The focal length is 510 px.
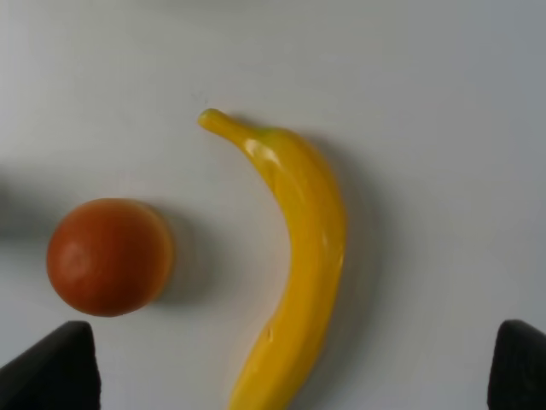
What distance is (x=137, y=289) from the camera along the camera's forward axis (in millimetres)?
268

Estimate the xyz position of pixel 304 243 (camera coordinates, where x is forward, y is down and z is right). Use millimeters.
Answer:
(265, 18, 17)

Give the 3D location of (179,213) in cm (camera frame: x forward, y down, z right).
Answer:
(30.0, 0.3, -5.4)

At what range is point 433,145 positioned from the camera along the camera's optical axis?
11.18 inches

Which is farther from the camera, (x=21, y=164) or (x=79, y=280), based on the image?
(x=21, y=164)

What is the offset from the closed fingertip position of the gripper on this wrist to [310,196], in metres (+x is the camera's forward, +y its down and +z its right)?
(0.142, -0.037, 0.016)

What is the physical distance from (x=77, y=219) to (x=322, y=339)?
0.472 feet

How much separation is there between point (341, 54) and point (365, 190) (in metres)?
0.075

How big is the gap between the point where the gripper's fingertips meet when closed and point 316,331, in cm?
15.7

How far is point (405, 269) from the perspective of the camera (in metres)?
0.296

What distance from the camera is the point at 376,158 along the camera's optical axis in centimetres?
28.7

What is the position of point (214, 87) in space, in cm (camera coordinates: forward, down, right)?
(28.7, -6.7, -3.2)

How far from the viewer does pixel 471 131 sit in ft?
0.923

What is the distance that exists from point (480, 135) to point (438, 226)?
2.15 inches

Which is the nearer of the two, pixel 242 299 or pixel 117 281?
pixel 117 281

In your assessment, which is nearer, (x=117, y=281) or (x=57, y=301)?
(x=117, y=281)

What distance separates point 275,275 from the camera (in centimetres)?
30.2

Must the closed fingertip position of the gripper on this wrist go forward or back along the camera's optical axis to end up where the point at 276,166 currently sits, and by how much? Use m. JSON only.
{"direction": "forward", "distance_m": 0.147}

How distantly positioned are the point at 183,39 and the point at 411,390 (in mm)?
241

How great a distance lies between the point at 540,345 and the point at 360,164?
0.193m

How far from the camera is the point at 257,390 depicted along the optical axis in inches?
10.96

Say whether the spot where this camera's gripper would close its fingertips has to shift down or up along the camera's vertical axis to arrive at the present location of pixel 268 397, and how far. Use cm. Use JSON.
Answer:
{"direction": "down", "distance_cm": 7.0}

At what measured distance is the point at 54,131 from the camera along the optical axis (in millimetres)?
297

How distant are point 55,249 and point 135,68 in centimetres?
10.7

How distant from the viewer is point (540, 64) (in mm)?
274
